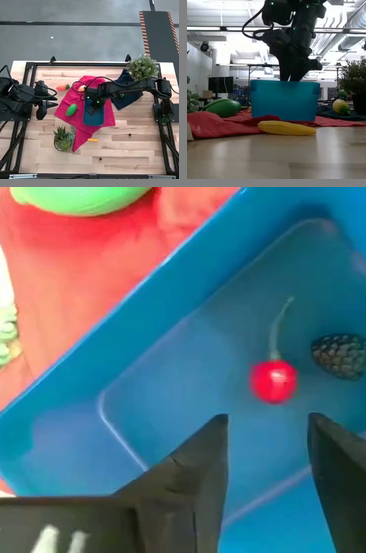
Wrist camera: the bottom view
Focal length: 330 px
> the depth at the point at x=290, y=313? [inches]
Approximately 6.4 inches.
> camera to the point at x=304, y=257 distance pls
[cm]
About 15.4 centimetres.
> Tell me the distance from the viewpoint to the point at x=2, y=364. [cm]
About 22.7 centimetres.
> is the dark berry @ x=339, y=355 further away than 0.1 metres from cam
yes
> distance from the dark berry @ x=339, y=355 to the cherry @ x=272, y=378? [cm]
Close to 3.5 centimetres.
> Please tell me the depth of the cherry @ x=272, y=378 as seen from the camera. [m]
Close to 0.156 metres.
